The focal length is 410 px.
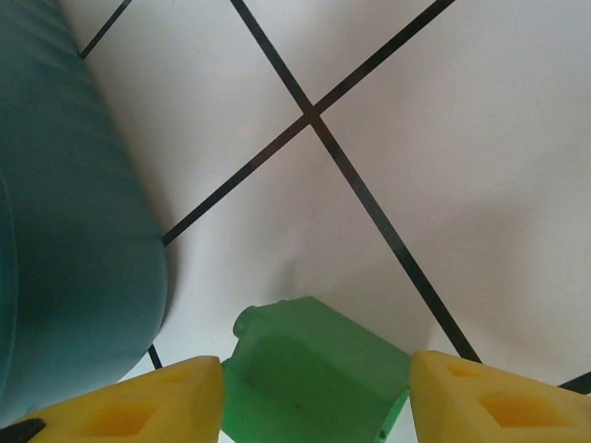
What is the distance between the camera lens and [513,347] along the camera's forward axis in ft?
0.328

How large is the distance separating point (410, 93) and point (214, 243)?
8.1 cm

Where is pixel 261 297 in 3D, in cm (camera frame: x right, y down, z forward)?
(-1.1, 2.5, 13.5)

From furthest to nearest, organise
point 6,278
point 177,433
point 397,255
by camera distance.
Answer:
point 397,255 > point 6,278 > point 177,433

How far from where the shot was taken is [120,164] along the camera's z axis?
15.6 centimetres

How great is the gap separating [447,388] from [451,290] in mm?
42

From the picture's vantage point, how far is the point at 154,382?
76mm

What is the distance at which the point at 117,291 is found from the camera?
0.124 metres

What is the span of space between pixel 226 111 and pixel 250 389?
94 millimetres

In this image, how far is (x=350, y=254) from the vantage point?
4.79 inches

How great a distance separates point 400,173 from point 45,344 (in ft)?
0.340

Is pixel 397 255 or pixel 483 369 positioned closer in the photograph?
pixel 483 369

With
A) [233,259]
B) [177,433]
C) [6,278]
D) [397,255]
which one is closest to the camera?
[177,433]

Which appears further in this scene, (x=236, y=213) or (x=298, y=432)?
(x=236, y=213)

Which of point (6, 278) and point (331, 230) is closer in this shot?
point (6, 278)

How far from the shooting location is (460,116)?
110 mm

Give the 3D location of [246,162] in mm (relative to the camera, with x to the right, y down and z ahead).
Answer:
(-17, -20, 141)

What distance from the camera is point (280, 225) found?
13.3 centimetres

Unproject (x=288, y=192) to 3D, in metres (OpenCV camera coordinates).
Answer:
(-0.002, -0.009, 0.133)

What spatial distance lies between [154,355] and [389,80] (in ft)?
0.417

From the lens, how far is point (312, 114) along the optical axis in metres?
0.131

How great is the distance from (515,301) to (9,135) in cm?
13.7

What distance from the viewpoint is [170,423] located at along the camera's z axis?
0.205 feet
